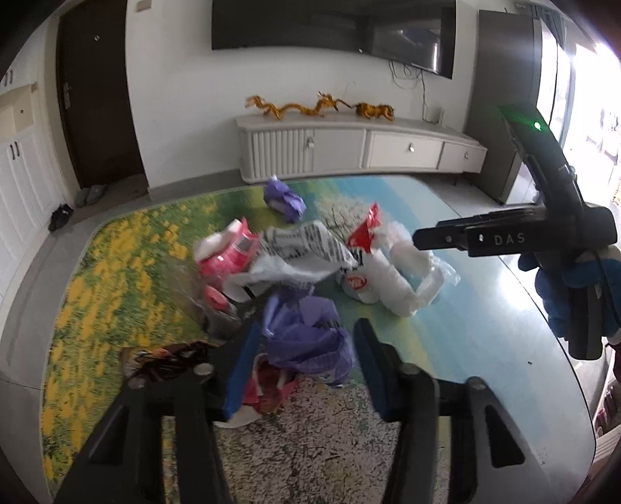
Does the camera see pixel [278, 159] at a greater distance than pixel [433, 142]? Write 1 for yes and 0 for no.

0

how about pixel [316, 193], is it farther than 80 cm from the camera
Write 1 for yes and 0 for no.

0

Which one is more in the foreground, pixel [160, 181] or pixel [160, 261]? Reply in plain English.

Comparing how far pixel [160, 181] and pixel [160, 261] are from the camera, the nearer is pixel [160, 261].

